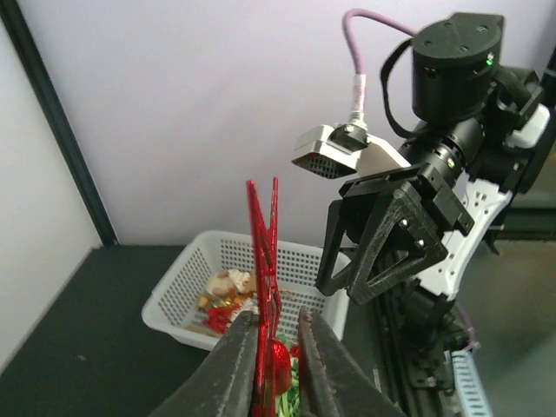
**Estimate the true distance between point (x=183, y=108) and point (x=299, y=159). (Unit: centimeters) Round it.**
56

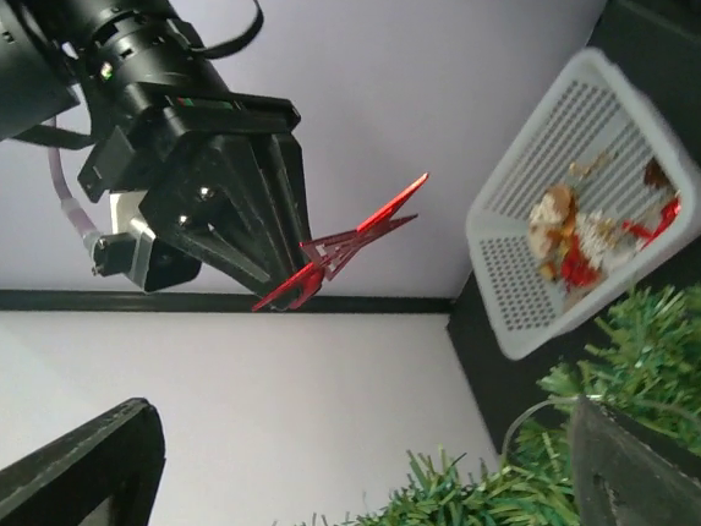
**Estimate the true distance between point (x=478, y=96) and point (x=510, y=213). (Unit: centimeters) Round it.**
20

